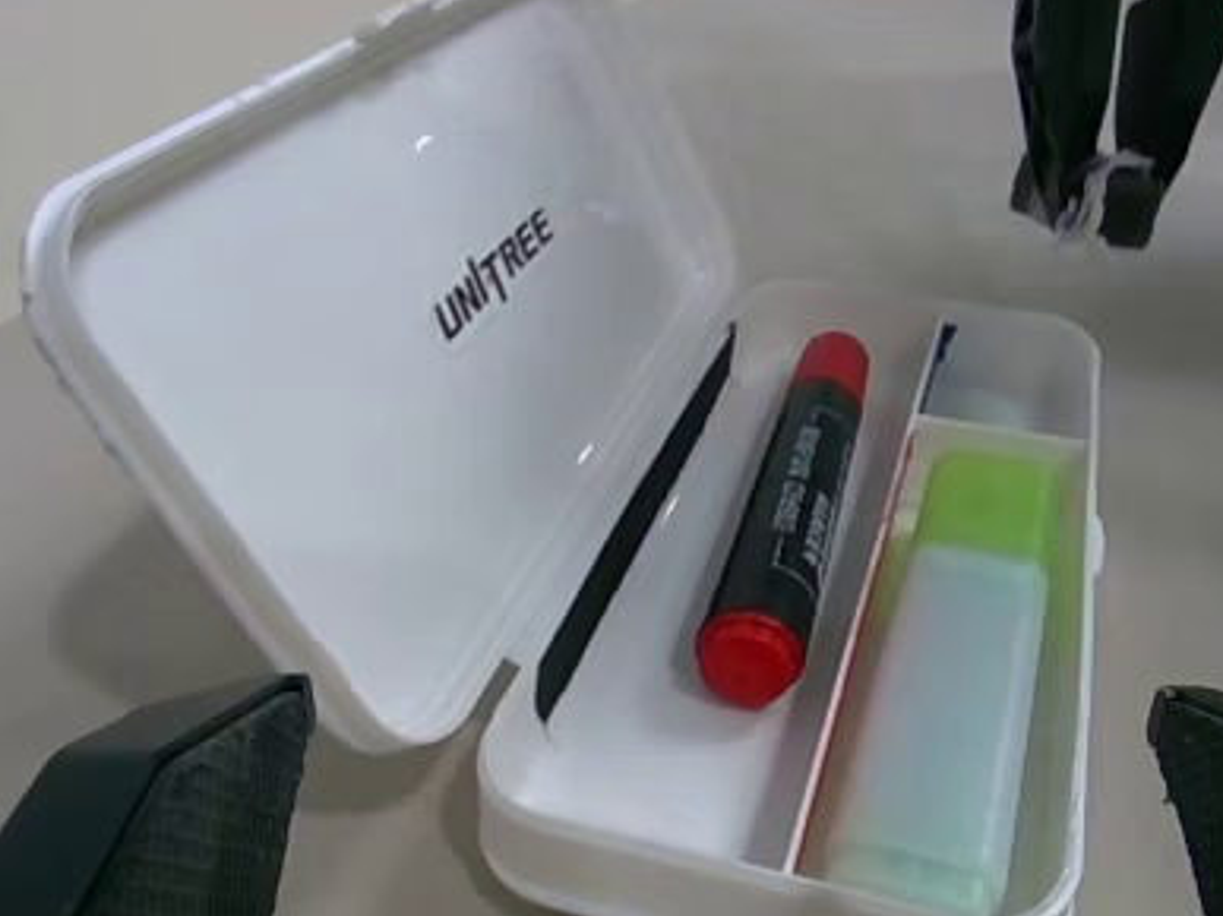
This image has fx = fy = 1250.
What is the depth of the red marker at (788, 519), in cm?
23.7
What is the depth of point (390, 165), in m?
0.209
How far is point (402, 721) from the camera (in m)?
0.177
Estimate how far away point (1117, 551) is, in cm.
26.0
